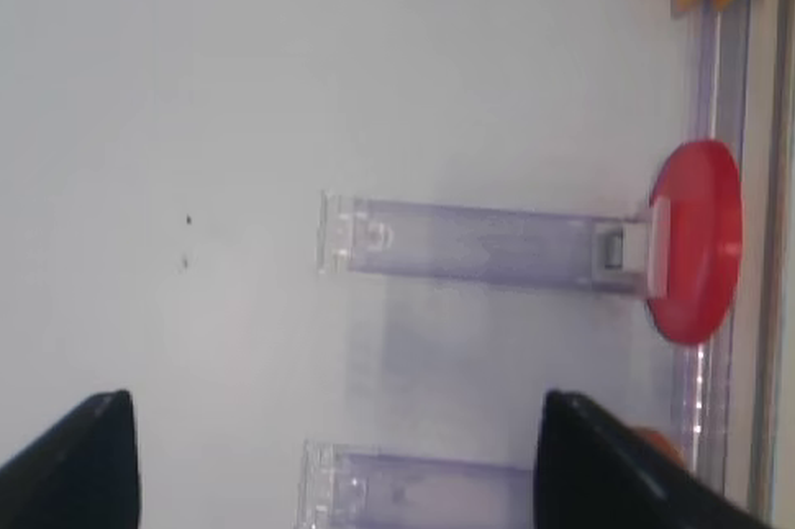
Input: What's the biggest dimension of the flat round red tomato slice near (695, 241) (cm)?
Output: Approximately 7.9 cm.
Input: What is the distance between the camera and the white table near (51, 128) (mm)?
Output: I'd estimate 385 mm.
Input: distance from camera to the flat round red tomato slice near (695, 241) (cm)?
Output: Maybe 30.3 cm.
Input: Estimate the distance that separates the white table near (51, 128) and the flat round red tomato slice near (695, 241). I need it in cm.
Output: The distance is about 28.7 cm.
